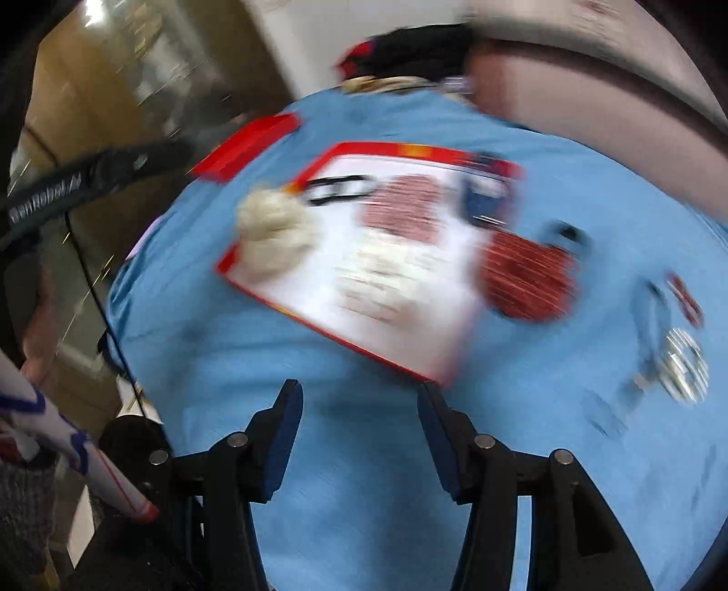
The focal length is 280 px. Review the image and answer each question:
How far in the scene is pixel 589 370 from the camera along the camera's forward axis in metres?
0.147

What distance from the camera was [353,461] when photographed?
16.9 cm

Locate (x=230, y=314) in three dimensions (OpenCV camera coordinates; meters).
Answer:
(-0.135, 0.000, 0.270)

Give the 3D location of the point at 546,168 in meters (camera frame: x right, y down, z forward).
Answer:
(0.244, -0.191, 0.268)

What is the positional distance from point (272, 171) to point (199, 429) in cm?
42.9

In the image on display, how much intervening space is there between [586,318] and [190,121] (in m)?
1.172

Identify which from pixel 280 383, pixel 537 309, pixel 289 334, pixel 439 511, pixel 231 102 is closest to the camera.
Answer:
pixel 439 511

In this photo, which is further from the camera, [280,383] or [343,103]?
[343,103]

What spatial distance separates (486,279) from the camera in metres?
0.176

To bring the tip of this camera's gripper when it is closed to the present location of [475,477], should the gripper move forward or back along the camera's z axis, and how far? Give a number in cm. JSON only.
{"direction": "back", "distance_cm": 6.4}

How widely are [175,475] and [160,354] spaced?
28.7 centimetres

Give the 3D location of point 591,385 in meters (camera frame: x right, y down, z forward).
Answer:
(0.164, 0.050, 0.143)

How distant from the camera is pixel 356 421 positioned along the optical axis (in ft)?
0.601

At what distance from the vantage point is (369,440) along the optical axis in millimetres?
174

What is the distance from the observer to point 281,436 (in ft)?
0.280

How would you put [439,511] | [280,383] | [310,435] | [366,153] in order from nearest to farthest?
[439,511], [310,435], [280,383], [366,153]

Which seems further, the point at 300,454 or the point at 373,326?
the point at 373,326

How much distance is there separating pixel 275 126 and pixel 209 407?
1.815 feet

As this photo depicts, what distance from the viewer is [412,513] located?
141 millimetres

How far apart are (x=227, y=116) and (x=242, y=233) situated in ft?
3.087

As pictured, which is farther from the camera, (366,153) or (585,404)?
(366,153)

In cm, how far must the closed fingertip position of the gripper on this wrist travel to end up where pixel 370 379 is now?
6.8

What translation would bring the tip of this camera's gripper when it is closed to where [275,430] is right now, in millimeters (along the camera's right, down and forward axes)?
(-29, 1, -46)

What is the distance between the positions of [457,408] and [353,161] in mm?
339

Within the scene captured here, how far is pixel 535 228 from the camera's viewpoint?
0.738 feet

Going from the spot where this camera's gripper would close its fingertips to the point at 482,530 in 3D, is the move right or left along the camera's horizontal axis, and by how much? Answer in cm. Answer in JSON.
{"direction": "right", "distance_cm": 2.6}

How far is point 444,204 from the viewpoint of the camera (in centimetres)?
26.1
